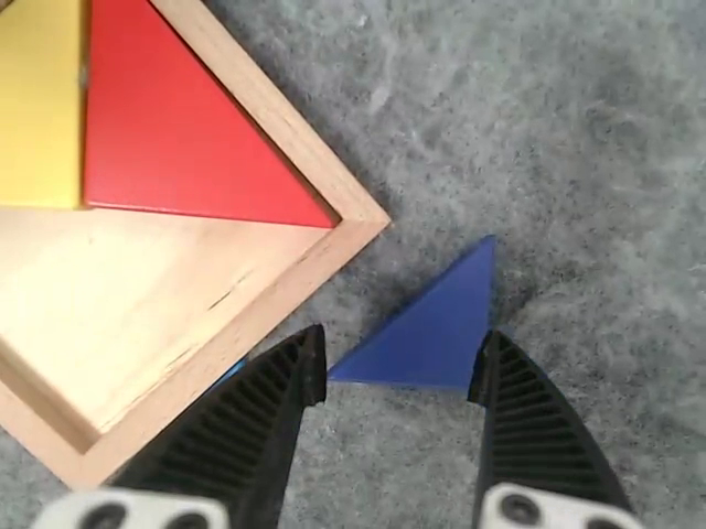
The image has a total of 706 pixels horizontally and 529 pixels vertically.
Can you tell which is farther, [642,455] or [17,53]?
[642,455]

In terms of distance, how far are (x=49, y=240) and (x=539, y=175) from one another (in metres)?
0.150

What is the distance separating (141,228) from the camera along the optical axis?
148 mm

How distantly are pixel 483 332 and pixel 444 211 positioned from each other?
40 mm

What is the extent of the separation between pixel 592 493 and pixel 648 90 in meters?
0.131

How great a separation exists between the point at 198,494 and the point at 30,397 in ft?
0.337

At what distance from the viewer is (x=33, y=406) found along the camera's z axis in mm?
150

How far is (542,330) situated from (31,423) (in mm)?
162

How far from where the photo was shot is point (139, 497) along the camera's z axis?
7.4 centimetres

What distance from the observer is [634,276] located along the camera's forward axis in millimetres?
164

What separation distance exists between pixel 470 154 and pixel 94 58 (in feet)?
0.366

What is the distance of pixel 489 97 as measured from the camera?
153 millimetres

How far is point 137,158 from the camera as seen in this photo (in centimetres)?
14.0

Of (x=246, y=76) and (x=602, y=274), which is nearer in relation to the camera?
(x=246, y=76)

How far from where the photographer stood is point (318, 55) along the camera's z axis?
0.147 m

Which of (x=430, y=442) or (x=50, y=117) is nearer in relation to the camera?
(x=50, y=117)

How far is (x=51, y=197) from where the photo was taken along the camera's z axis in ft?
0.454

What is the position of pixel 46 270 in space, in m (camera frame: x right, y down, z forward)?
(-0.093, 0.002, 0.146)

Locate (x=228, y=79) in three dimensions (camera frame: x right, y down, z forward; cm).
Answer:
(-3.8, -5.3, 14.2)

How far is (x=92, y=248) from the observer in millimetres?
147

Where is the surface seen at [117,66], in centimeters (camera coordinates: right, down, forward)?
(-6.8, -5.5, 13.9)
